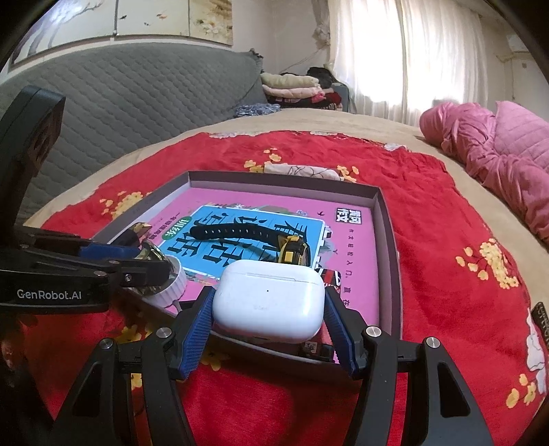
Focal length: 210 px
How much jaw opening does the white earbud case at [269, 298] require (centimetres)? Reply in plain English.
I'd estimate 5.6 centimetres.
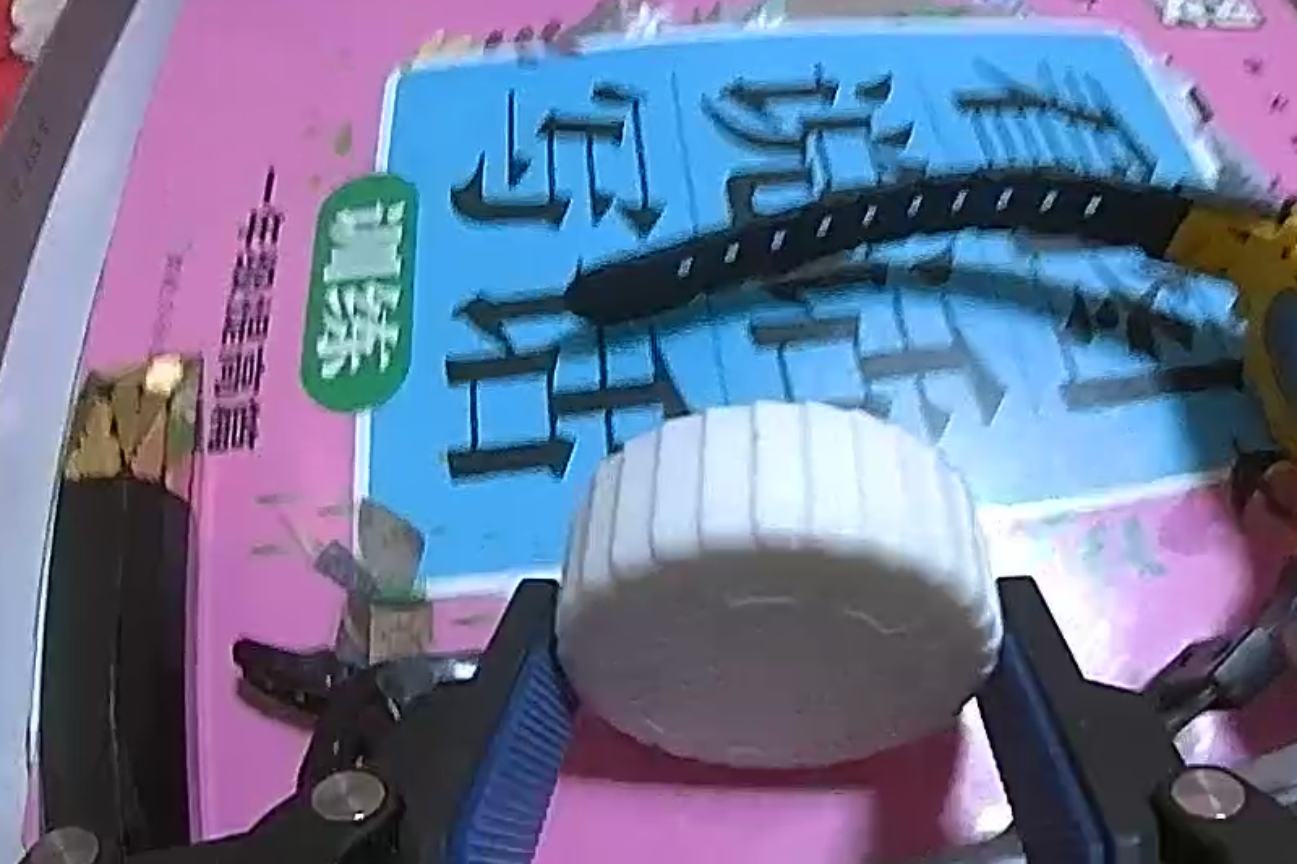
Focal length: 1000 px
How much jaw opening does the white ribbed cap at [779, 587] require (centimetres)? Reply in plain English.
I'd estimate 4.6 centimetres.
